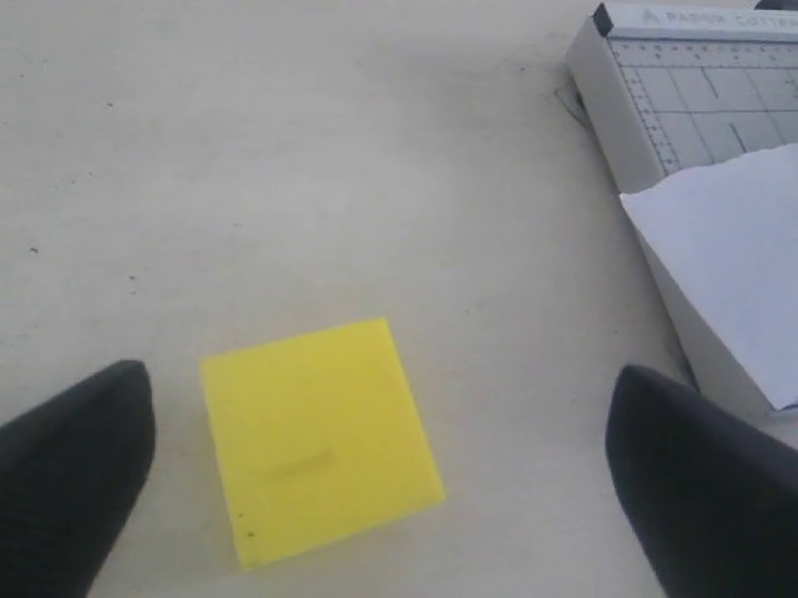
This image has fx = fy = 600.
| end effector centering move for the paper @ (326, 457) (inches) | left: 0.7; down: 1.8 |
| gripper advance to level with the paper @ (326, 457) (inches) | 1.7 |
